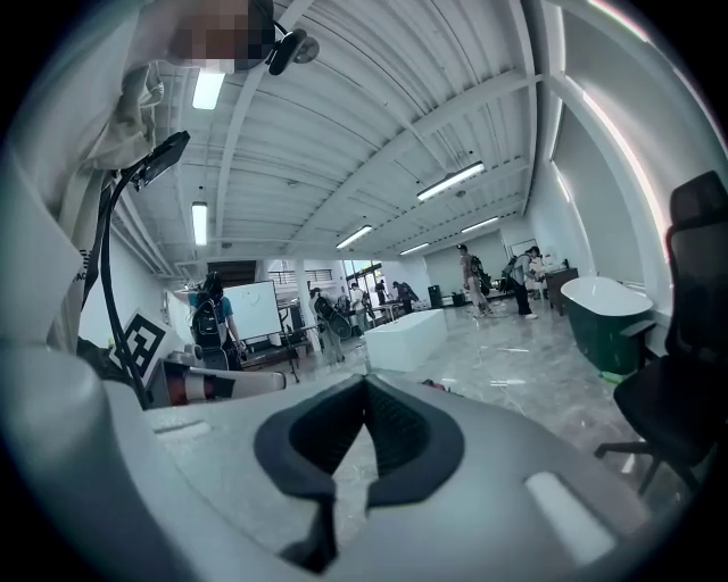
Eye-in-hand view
Find the distance between point [431, 205] and the camera. Reply in plain English. Answer: The camera is 11.4 feet from point [431, 205].
dist point [419, 377] to point [422, 287]? Reply in plain English. Answer: Straight line: 11.6 feet.
What's the depth to point [309, 147]? Reply in plain English. Answer: Depth: 5.3 feet.
How far from the camera would you say point [519, 215] is? Reply in plain English. Answer: Its depth is about 11.9 feet.
Not the pixel distance, the real one: how far is point [329, 300] from point [309, 147]? Reply in plain English. Answer: About 7.9 feet, straight-line.
How far away from the viewer does point [329, 300] sit? Reply in plain English. Answer: It's about 10.2 feet away.
is point [422, 287] closer than 40 feet to the camera
True or false? Answer: True.
Where along the depth axis is point [430, 266], counting from the camera? Reply in plain English. Answer: Close to 17.3 feet.
